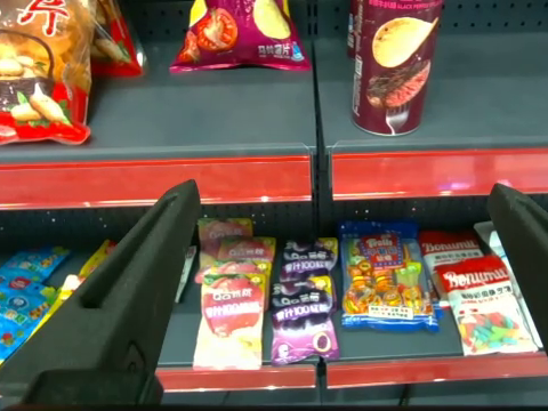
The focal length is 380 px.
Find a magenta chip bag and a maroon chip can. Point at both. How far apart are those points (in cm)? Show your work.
Magenta chip bag: at (241, 32), depth ≈ 42.1 cm
Maroon chip can: at (395, 23), depth ≈ 28.0 cm
Gap in the image plane ≈ 15.7 cm
Depth gap = 42.1 - 28.0 = 14.1 cm
Distance = √(gap in the image plane² + depth gap²) = √(15.7² + 14.1²) = 21.1 cm
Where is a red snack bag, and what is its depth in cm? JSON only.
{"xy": [23, 38], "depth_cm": 34.4}
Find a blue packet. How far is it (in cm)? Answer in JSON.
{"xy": [27, 268], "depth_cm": 78.9}
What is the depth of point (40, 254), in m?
0.820
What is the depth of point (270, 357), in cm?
60.5
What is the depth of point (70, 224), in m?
0.823
